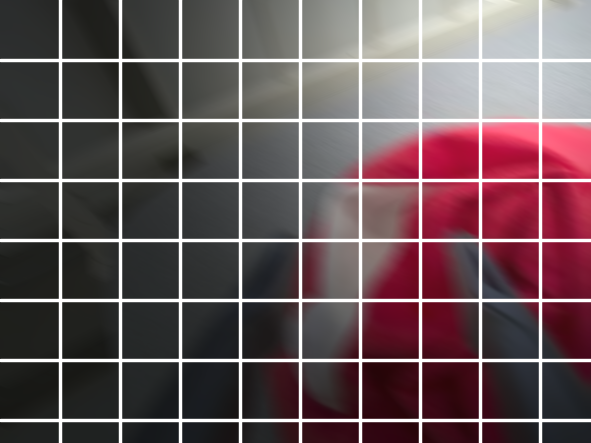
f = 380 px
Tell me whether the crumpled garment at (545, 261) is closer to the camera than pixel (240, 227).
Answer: Yes.
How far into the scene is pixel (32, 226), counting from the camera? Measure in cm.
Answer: About 76.3 cm.
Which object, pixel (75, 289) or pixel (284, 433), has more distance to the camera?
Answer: Pixel (75, 289).
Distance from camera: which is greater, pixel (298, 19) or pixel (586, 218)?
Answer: Pixel (298, 19).
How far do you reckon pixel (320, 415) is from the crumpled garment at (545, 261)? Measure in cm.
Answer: About 9.8 cm.
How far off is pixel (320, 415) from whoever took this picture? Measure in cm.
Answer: About 14.3 cm.
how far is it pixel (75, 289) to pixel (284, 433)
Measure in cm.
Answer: About 59.5 cm.
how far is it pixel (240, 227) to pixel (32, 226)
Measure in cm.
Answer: About 68.3 cm.
